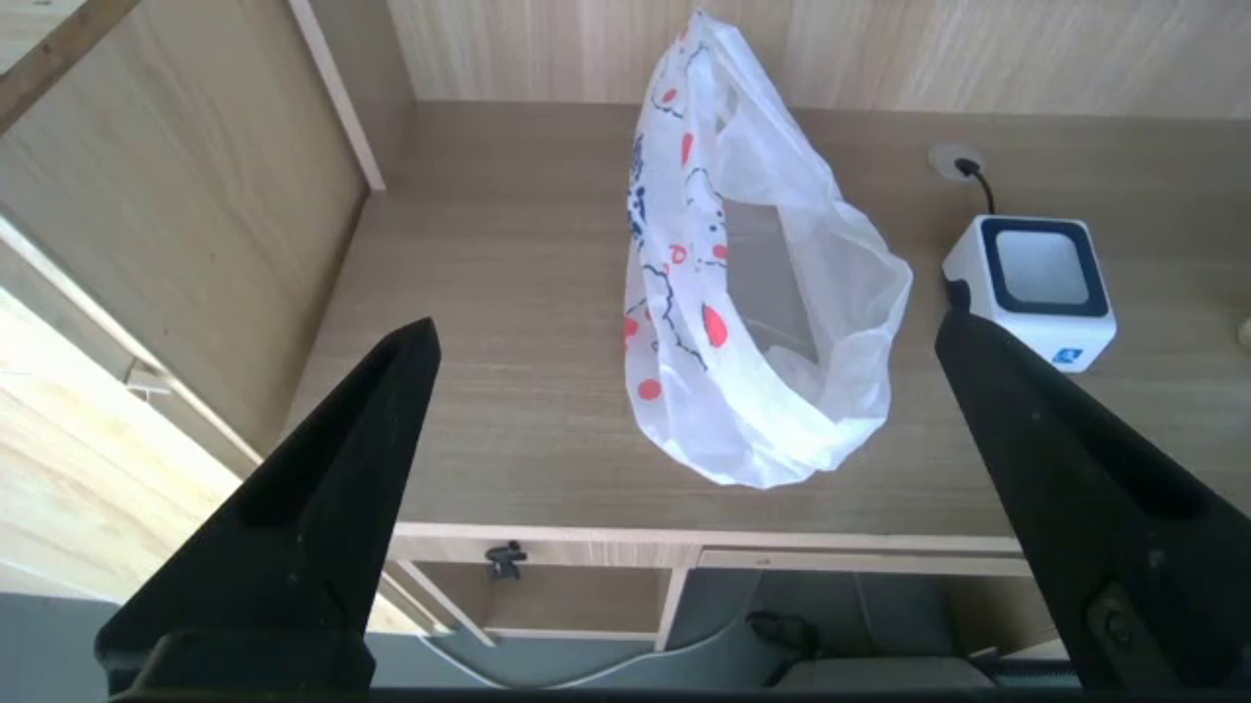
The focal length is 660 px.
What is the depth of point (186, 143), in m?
0.41
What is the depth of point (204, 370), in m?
0.44
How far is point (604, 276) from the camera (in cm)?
58.0
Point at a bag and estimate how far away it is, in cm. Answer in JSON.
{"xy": [767, 280], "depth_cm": 56.4}
